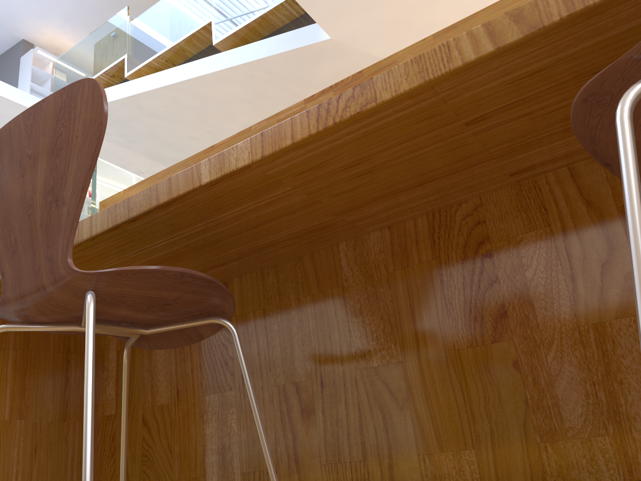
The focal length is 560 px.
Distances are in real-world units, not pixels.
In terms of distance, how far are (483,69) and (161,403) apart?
48.7 inches

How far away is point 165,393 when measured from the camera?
60.6 inches

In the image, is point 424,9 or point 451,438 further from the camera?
point 424,9

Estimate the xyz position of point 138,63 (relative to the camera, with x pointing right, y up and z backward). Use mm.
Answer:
(-2232, 2163, -6791)

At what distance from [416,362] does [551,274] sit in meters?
0.32

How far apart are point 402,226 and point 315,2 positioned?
387 centimetres

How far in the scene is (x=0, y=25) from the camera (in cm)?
917

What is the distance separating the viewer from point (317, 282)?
1.34m

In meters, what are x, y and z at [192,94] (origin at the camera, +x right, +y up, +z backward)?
(-1.51, 1.71, -6.53)

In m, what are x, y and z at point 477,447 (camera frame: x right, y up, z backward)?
(0.30, -0.39, -1.05)

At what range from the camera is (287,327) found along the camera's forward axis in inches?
53.5

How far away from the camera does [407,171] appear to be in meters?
1.01

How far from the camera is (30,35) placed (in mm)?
9429

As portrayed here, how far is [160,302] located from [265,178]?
0.90 ft

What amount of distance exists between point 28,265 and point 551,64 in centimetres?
83

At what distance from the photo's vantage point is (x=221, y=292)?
96 centimetres

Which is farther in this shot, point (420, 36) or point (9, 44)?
point (9, 44)

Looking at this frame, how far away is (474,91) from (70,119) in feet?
1.99

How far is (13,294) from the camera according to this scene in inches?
35.2

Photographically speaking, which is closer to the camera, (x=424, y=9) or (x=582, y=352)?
(x=582, y=352)

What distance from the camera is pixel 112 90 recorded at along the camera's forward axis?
6982mm

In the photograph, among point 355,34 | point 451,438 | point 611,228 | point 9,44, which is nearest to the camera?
point 611,228

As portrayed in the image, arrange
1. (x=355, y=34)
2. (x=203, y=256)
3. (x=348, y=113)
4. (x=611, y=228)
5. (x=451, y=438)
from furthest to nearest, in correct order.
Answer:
(x=355, y=34) > (x=203, y=256) > (x=451, y=438) > (x=611, y=228) > (x=348, y=113)
